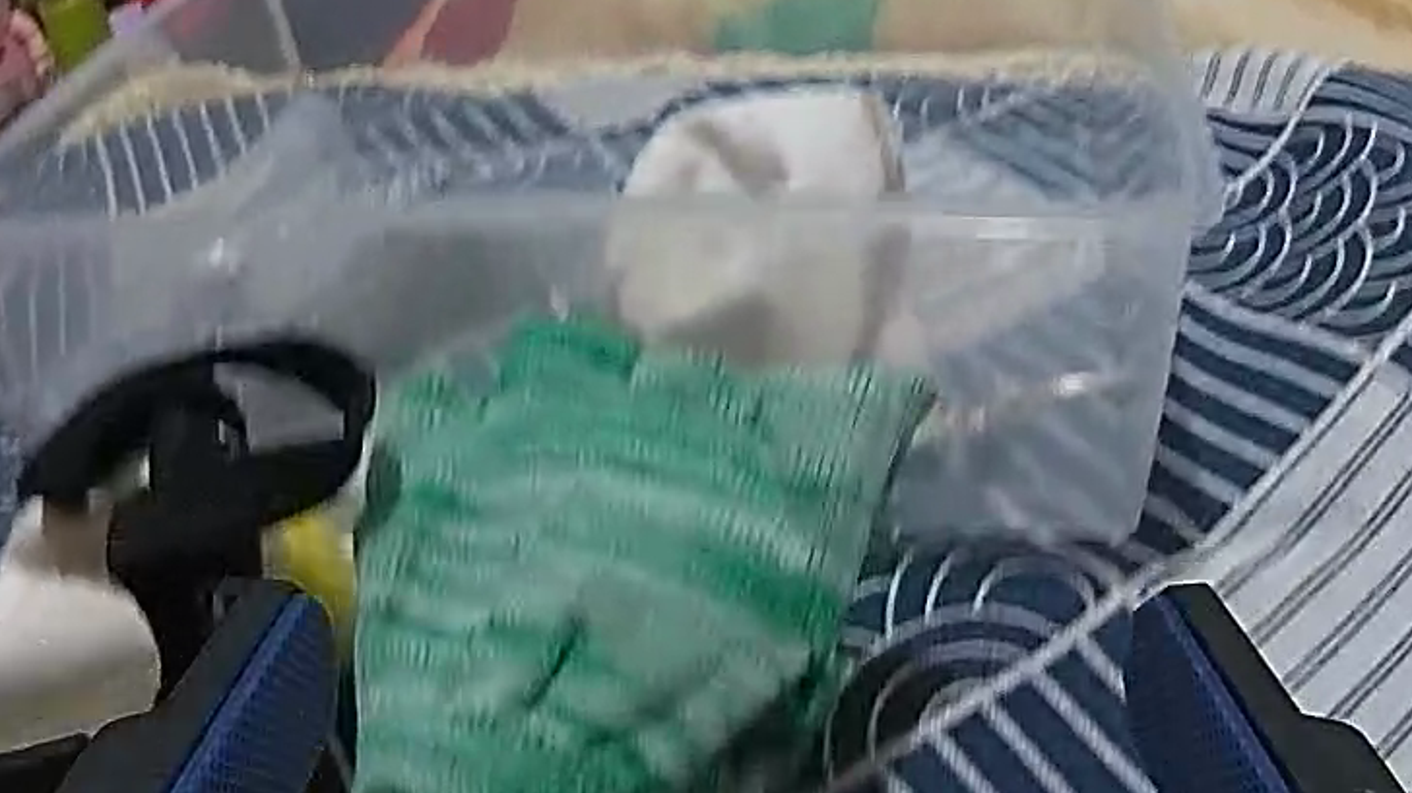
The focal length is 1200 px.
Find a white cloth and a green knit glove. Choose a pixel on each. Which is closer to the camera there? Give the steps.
White cloth: at (794, 285), depth ≈ 18.1 cm
Green knit glove: at (611, 549), depth ≈ 13.6 cm
Compare the depths: 13.6 < 18.1
Closer: green knit glove
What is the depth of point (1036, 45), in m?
0.314
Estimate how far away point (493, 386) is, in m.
0.168
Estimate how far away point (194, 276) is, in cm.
20.4
